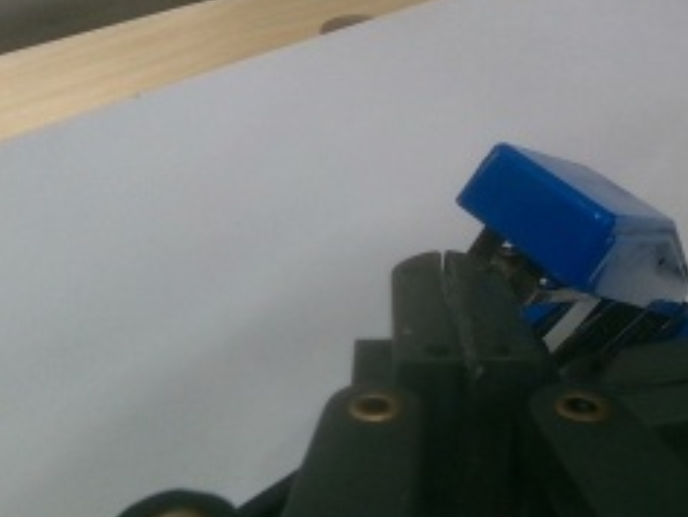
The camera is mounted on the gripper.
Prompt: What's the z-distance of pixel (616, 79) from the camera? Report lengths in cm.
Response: 31.7 cm

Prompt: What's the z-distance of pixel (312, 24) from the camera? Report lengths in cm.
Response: 37.6 cm

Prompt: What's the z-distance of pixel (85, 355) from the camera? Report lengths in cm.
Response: 18.1 cm

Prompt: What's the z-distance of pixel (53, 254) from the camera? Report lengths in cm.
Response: 20.7 cm

